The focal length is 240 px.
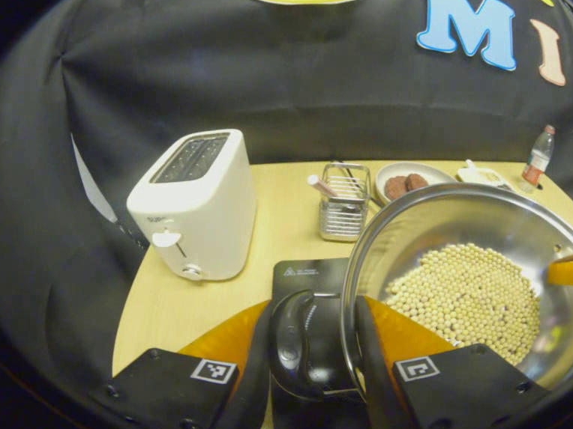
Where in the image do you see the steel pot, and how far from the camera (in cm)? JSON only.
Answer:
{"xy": [477, 275], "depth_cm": 18.8}

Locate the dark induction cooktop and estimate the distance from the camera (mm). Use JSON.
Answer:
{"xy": [304, 275], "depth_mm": 311}

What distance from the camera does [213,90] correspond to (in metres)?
0.475

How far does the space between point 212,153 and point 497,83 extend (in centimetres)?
80.1

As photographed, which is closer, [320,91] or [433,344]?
[433,344]

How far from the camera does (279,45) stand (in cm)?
40.0

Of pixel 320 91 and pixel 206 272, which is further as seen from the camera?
pixel 320 91

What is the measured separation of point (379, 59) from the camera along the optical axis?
416 mm

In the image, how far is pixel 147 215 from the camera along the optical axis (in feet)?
0.835

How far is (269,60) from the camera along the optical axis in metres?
0.427

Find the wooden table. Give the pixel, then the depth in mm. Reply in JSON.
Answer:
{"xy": [184, 297], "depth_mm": 342}

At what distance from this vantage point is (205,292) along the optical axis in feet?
1.153

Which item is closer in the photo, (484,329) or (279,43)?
(484,329)

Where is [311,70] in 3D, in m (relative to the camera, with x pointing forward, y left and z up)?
(0.448, -0.049, 0.370)

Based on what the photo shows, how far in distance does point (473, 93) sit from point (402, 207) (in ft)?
2.020

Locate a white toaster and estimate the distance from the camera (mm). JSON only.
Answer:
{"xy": [196, 204], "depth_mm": 256}

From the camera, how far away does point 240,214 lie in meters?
0.373

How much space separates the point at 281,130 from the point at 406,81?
352mm

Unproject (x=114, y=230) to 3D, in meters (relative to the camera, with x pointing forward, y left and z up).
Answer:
(0.579, 0.515, -0.067)

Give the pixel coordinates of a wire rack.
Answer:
(346, 204)

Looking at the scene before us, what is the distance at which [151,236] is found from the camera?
281 millimetres

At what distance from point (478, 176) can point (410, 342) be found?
0.685m
